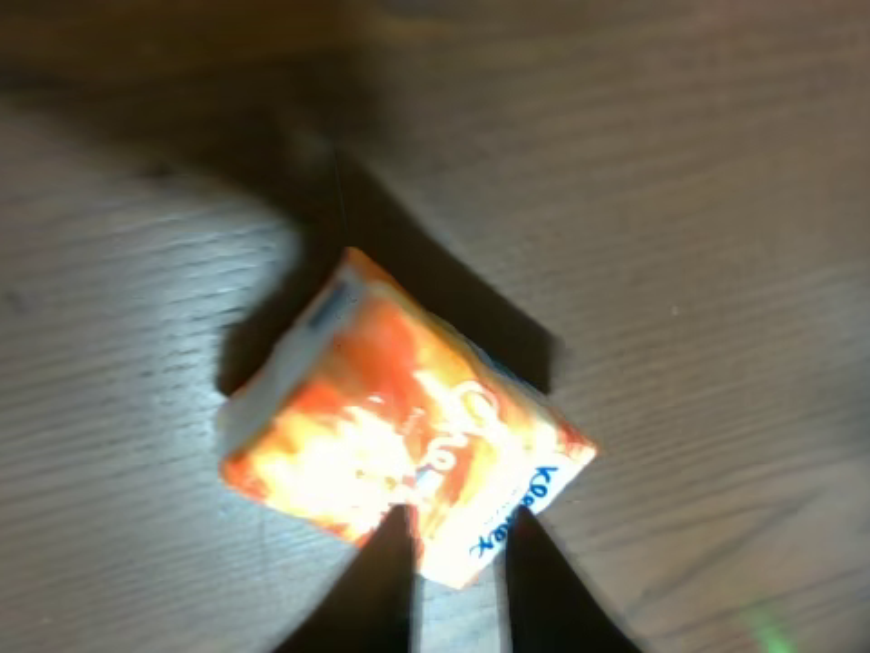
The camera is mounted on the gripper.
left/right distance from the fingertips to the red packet Left by 0.5 inches.
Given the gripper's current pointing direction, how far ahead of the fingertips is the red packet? 0.8 inches.
